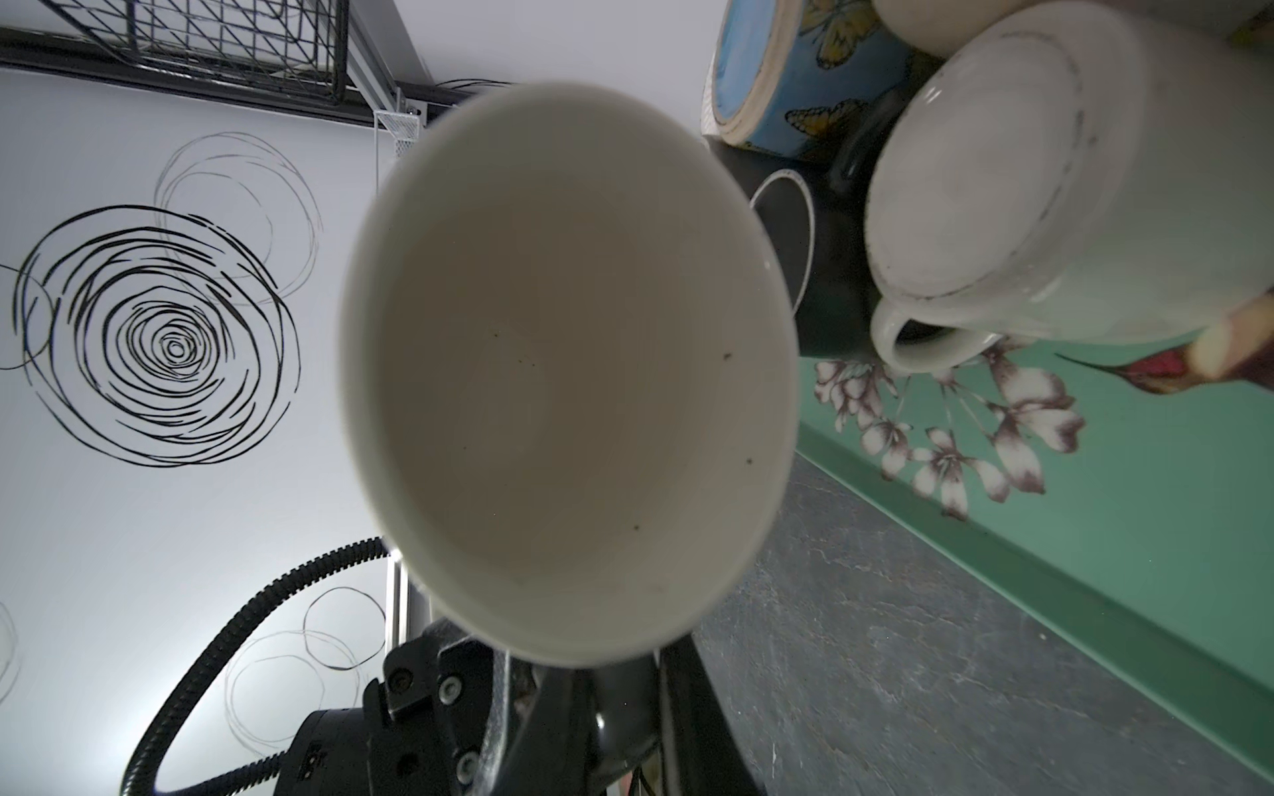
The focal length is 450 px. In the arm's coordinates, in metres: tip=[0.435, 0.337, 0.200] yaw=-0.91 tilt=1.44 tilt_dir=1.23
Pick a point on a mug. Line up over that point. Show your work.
Mug: pixel (1072, 192)
Spot straight below the gripper: (1225, 664)
Gap right in the image: about 0.063 m (measured in the arm's xy plane; from this camera angle, the point appears left of the landing spot)
Gap up in the image: about 0.091 m
Image right, in the arm's axes = (cos(yaw), sin(yaw)) = (cos(-0.91), sin(-0.91)) = (0.614, -0.790)
Image up, in the arm's axes = (-sin(yaw), cos(yaw)) = (0.790, 0.614)
Move = gap right * image right + gap up * image up = 0.063 * (0.614, -0.790) + 0.091 * (0.790, 0.614) = (0.111, 0.006) m
Goal = tip + move = (0.435, 0.337) + (0.111, 0.006) = (0.546, 0.343) m
Length of the move = sqrt(0.111^2 + 0.006^2) = 0.111 m
Already lined up (within 0.02 m)? 0.111 >= 0.02, so no
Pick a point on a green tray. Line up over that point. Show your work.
Green tray: pixel (1125, 540)
Spot straight below the gripper: (1225, 664)
Gap right in the image: about -0.006 m
Gap up in the image: about 0.035 m
Image right, in the arm's axes = (cos(yaw), sin(yaw)) = (cos(-0.91), sin(-0.91)) = (0.614, -0.790)
Image up, in the arm's axes = (-sin(yaw), cos(yaw)) = (0.790, 0.614)
Move = gap right * image right + gap up * image up = -0.006 * (0.614, -0.790) + 0.035 * (0.790, 0.614) = (0.024, 0.026) m
Goal = tip + move = (0.435, 0.337) + (0.024, 0.026) = (0.459, 0.363) m
Length of the move = sqrt(0.024^2 + 0.026^2) = 0.035 m
Already lined up (within 0.02 m)? 0.035 >= 0.02, so no
